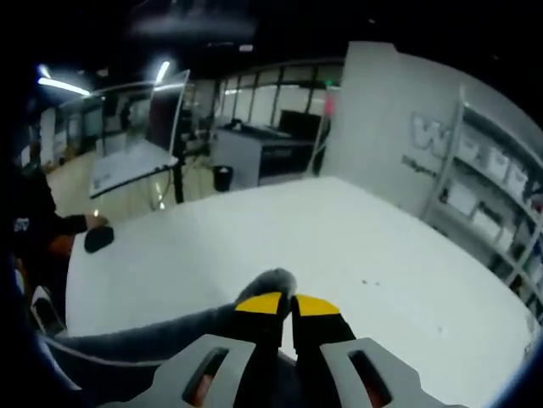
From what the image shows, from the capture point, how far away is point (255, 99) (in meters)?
3.933

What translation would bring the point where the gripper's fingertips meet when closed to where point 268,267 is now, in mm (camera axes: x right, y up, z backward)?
(-37, -58, -211)

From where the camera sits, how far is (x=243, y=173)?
7.754 feet

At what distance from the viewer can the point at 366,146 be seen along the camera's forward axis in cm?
227.4

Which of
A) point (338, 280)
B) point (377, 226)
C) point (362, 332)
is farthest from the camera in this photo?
point (377, 226)

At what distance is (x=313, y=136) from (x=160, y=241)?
2929 mm

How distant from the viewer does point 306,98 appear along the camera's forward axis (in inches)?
122.91

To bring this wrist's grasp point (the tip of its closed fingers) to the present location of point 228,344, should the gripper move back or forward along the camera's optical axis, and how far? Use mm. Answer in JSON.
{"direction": "back", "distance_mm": 73}

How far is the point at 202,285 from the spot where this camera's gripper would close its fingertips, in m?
0.217

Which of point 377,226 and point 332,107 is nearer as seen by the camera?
point 377,226

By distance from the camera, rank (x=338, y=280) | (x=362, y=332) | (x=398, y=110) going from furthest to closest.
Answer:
1. (x=398, y=110)
2. (x=338, y=280)
3. (x=362, y=332)

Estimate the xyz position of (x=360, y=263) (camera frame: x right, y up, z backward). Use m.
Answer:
(0.186, -0.129, -0.384)

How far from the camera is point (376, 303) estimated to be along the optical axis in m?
0.283

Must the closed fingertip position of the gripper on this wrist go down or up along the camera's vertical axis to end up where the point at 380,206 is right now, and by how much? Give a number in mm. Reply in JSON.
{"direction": "up", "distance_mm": 66}

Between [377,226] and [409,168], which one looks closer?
[377,226]

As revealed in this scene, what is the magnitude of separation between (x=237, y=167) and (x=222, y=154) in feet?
1.397

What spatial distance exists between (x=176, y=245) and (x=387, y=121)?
2647 millimetres

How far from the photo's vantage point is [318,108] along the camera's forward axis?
9.866ft

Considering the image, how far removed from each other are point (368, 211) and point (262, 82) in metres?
4.432

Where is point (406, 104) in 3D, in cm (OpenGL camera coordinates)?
(165.9, 139.8, -164.2)

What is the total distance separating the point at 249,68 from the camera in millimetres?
3490

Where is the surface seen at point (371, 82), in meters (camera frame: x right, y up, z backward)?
(1.288, 1.837, -1.867)

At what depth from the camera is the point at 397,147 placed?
194.7cm

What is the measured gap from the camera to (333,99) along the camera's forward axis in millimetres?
2391

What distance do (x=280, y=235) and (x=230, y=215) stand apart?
0.147 metres

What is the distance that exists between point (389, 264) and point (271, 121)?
4.149 m
